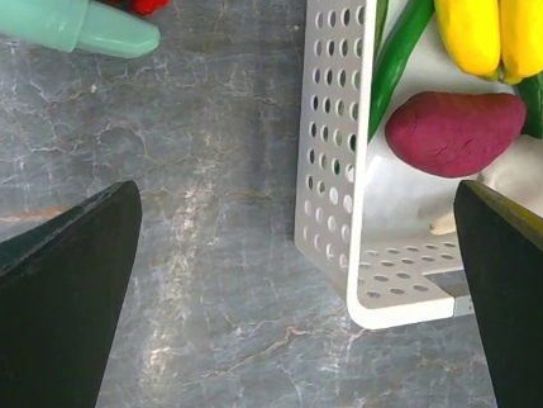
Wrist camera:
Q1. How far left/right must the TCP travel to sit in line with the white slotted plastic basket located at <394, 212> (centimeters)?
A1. right by 6.2

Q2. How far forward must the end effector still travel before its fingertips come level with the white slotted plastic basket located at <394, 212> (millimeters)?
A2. 102

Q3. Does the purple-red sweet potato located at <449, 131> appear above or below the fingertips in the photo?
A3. above

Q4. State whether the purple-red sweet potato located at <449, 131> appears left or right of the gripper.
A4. right

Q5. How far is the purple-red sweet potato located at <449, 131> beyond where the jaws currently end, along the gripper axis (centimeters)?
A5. 11.1

